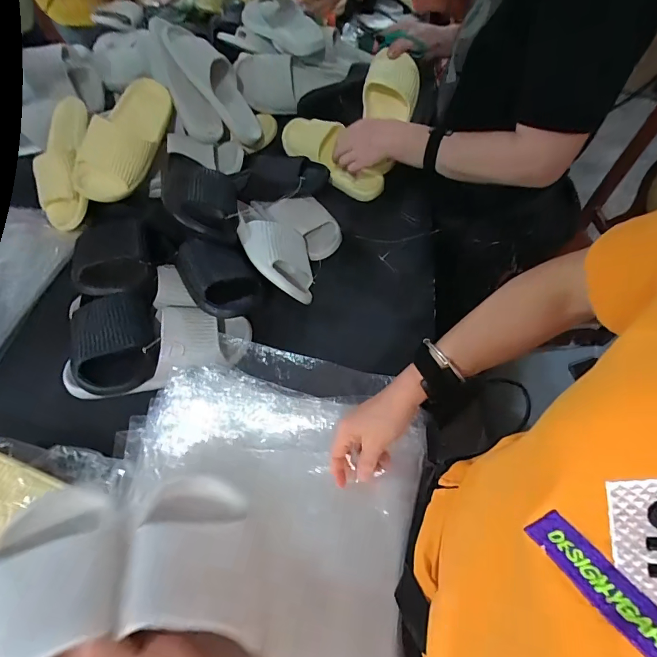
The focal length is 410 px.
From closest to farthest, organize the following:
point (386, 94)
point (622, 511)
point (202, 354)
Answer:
1. point (622, 511)
2. point (202, 354)
3. point (386, 94)

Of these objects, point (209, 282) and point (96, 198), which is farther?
point (96, 198)

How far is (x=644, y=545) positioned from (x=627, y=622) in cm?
2.6

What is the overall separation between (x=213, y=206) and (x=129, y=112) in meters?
0.314

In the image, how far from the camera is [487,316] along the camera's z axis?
1.271 ft

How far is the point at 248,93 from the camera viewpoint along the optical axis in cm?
98.8

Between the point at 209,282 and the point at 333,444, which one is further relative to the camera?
the point at 209,282

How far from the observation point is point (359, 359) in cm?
65.0

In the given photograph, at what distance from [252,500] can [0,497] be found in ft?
0.932

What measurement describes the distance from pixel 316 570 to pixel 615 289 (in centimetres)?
36.5

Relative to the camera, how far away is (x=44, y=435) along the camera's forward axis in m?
0.551

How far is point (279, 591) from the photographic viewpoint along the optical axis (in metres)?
0.390

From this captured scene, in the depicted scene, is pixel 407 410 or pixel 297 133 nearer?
pixel 407 410

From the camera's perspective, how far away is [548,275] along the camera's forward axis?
357 mm

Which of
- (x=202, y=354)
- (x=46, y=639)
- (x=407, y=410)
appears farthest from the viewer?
(x=202, y=354)

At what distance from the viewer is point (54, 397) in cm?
58.2

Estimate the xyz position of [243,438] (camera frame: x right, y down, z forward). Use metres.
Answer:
(-0.103, 0.134, 0.491)

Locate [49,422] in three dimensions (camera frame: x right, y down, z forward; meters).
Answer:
(-0.387, 0.130, 0.561)

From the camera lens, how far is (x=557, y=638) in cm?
14.3

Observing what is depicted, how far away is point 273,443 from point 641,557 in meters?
0.397

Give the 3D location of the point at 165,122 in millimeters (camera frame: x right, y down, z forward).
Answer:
(-336, -426, 837)

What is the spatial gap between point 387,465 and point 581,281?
0.279 m

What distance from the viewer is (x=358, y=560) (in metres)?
0.420
